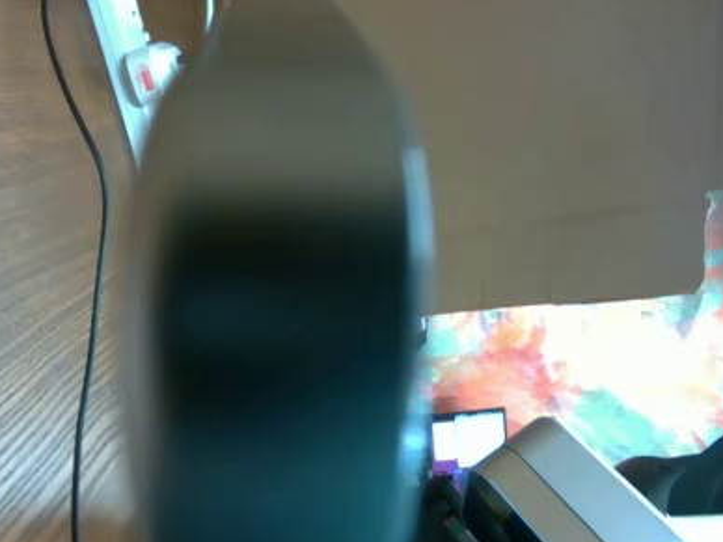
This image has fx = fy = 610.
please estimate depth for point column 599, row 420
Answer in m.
It's 2.44 meters away.

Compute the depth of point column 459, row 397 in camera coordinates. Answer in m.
2.46 meters.

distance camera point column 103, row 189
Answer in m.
The camera is 0.49 meters from point column 103, row 189.

